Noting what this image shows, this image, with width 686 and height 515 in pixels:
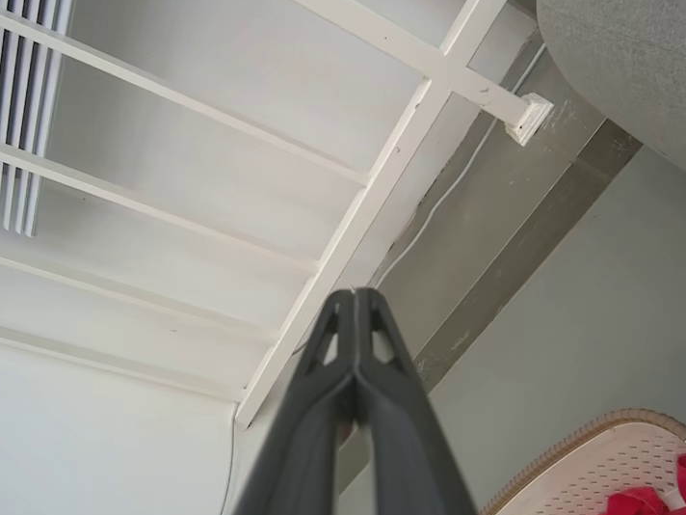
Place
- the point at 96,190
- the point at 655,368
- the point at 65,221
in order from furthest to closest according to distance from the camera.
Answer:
the point at 65,221 → the point at 96,190 → the point at 655,368

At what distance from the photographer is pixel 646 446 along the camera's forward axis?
38.8cm

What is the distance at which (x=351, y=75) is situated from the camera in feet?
3.004

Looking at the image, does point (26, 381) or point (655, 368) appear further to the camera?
point (26, 381)

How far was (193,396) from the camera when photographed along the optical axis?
3.382ft

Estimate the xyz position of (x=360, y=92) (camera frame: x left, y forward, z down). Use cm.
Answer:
(-3.6, 93.3, -32.6)

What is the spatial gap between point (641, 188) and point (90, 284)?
2.867ft

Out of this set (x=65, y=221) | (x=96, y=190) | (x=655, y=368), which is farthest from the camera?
(x=65, y=221)

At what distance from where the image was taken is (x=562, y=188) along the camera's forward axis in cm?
64.0

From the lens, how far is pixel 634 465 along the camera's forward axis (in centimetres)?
40.4

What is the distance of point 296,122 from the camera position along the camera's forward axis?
0.955m

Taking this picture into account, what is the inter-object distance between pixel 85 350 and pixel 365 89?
0.767 metres

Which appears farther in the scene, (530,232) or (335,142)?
(335,142)

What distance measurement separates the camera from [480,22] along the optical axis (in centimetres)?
64.3

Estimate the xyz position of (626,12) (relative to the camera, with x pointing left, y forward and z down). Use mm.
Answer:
(-158, 261, -137)

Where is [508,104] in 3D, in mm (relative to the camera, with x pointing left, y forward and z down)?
(-249, 711, -229)

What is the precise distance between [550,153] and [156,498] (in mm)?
996

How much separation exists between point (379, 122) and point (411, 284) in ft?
1.113

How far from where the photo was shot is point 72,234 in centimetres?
101.8

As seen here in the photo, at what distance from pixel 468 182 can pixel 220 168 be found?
508 millimetres

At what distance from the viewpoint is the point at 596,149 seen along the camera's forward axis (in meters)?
0.612

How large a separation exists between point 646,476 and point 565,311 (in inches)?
10.24
